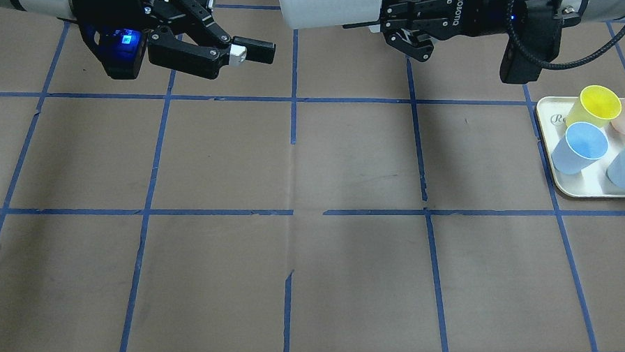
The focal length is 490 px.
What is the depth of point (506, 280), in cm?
80.9
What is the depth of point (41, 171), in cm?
86.9
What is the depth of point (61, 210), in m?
0.83
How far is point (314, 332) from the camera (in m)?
0.75
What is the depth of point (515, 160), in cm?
92.8
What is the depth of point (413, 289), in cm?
79.7
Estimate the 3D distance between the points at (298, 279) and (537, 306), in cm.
39.3
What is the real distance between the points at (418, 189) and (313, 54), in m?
0.36
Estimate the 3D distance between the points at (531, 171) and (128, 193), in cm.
73.5
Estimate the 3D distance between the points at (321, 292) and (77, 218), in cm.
43.5
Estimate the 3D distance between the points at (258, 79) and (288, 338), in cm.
50.0
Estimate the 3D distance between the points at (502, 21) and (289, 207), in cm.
51.4
